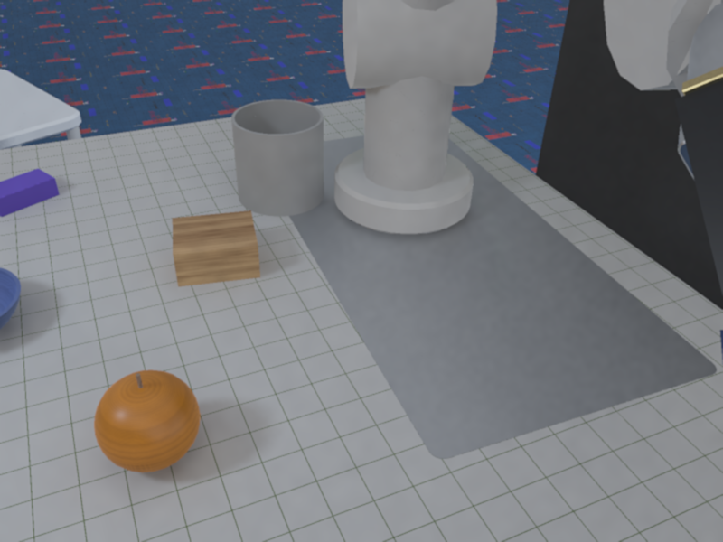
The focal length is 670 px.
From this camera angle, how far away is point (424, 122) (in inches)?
24.65

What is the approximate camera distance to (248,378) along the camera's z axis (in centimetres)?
49.7

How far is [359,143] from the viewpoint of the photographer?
0.836m

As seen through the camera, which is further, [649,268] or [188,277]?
[649,268]

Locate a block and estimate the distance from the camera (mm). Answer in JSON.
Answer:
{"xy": [215, 248], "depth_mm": 575}

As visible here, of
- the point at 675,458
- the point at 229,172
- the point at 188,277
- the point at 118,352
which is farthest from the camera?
the point at 229,172

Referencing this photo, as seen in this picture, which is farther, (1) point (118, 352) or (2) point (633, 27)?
(1) point (118, 352)

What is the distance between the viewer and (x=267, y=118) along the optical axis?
71.6cm

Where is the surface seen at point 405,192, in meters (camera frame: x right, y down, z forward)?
(0.043, -0.077, 0.661)

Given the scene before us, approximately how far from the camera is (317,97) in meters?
2.825

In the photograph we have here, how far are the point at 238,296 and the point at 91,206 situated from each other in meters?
0.227

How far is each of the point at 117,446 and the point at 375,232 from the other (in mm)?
344

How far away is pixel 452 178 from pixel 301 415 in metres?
0.325

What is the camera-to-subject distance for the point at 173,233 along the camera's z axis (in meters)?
0.593

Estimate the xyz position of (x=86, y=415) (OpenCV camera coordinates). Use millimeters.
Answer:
(-190, 99, 464)

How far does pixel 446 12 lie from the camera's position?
562 millimetres

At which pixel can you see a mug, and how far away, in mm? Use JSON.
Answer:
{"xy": [278, 160], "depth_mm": 650}

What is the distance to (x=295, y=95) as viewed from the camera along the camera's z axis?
9.302 ft

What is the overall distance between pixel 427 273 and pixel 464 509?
0.247 m
